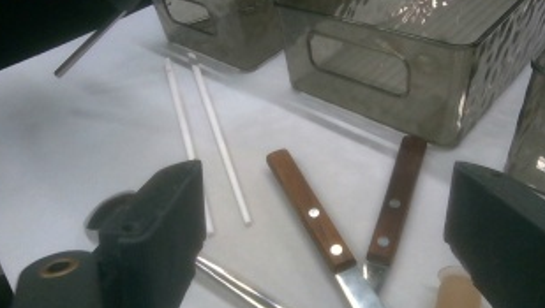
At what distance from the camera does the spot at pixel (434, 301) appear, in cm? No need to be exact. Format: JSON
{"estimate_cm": 18}
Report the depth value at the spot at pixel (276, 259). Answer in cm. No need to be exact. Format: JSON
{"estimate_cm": 21}
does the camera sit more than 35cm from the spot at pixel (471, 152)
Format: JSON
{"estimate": false}
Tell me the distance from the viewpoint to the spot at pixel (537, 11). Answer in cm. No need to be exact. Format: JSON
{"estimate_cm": 26}
